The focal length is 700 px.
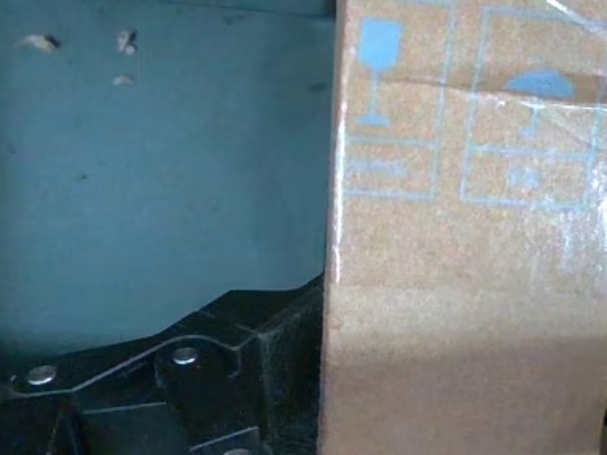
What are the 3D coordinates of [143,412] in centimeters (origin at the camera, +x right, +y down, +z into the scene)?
(-2.3, 2.7, 10.5)

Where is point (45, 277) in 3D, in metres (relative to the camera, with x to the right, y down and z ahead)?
(-0.115, 0.023, 0.335)

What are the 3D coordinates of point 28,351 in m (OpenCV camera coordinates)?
(-0.125, 0.057, 0.342)

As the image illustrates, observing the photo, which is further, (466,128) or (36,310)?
(36,310)

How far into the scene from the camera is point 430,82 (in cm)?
11.1

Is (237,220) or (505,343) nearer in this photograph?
(505,343)

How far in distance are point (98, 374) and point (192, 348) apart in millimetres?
14

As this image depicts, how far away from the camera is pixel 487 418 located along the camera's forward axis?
0.122 m

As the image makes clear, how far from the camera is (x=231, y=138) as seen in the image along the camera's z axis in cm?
31.7

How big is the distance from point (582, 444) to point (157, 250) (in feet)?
0.790

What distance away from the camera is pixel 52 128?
1.042 feet

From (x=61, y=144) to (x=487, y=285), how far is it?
247 mm

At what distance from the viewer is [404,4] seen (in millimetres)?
109

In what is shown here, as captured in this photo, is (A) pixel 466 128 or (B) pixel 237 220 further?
(B) pixel 237 220

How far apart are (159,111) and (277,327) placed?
0.211m

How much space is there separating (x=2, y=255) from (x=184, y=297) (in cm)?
8.1

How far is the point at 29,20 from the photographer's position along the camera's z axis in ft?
0.999

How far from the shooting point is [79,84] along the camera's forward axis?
312mm

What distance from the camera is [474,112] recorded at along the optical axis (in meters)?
0.112

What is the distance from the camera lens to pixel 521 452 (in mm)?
122

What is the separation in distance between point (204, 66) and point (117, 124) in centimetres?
4.5
